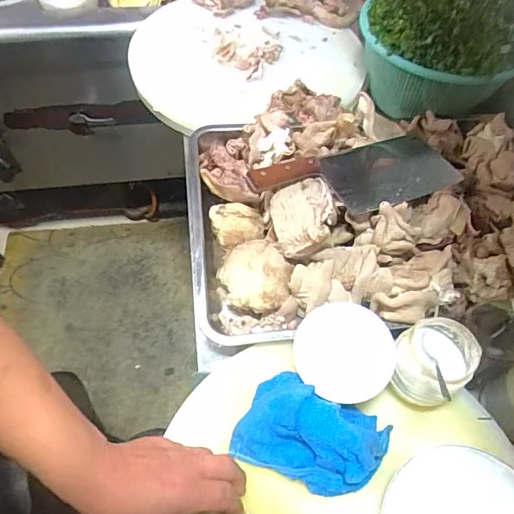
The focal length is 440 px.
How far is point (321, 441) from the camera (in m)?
0.441
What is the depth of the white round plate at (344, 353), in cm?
49.5
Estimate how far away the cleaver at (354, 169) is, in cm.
62.4
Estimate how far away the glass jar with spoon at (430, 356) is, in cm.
49.5
